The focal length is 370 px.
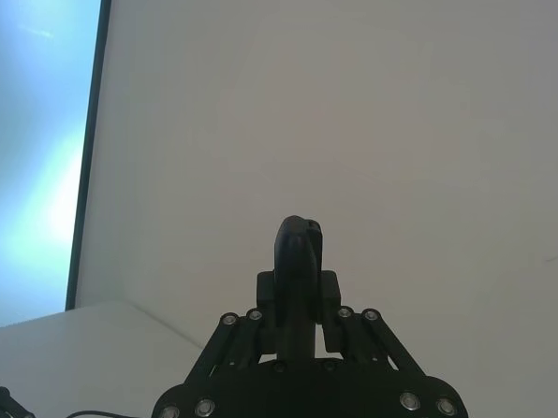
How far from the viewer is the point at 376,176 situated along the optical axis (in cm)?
51.3

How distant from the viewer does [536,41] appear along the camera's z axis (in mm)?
404

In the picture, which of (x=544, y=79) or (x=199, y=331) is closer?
(x=544, y=79)

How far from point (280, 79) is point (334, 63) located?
0.098 metres

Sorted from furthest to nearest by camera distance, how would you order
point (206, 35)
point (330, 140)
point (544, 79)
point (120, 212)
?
point (120, 212) → point (206, 35) → point (330, 140) → point (544, 79)

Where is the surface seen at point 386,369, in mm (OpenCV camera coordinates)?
(32, 48, 109)

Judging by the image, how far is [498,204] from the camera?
422 millimetres

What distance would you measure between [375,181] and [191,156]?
15.03 inches

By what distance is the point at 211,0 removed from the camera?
673 mm

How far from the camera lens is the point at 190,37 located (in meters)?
0.710

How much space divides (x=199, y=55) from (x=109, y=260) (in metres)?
0.555

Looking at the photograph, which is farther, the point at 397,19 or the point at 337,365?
the point at 397,19

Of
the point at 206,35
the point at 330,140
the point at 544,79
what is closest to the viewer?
the point at 544,79

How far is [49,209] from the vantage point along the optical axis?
38.15 inches

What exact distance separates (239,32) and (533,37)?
0.442 meters

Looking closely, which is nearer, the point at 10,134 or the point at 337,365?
the point at 337,365

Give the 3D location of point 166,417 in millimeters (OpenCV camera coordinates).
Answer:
(-29, 53, 94)

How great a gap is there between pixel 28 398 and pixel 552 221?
69.3cm

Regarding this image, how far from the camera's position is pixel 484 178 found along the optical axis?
0.432 metres

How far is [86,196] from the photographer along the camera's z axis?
0.969 meters

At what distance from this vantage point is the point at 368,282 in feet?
1.695

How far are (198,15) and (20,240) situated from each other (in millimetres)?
807

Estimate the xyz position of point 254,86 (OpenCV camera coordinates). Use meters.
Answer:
(-0.043, -0.211, 0.630)
